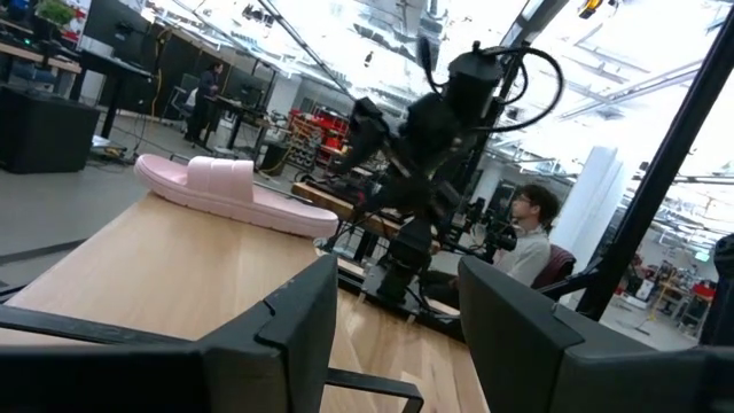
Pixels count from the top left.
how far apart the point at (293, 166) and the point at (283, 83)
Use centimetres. approximately 118.5 centimetres
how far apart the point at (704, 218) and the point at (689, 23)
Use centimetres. approximately 234.6 centimetres
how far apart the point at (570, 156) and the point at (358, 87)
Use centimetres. approximately 285.1 centimetres
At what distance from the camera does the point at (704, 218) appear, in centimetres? approximately 405.6 centimetres
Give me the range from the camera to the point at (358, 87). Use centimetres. approximately 508.3 centimetres
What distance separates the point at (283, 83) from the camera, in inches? approximately 202.2 inches
